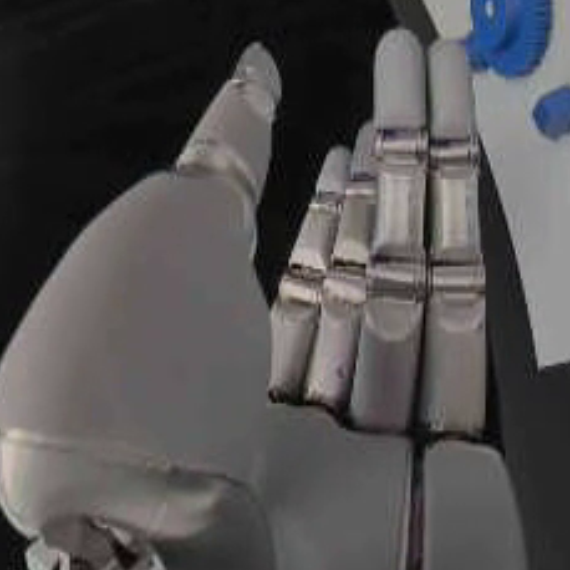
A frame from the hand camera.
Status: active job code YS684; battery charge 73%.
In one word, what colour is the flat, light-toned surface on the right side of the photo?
White

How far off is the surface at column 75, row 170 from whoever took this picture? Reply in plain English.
The z-distance from the camera to the surface at column 75, row 170 is 836mm.

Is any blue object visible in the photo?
Yes, there is.

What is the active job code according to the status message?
YS684

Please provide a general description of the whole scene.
A grey robotic hand with jointed fingers and a raised thumb occupies most of the view against a dark background. To the right there is a pale, flat surface, with a blue toothed part near the upper corner and another blue piece partly cut off at the edge.

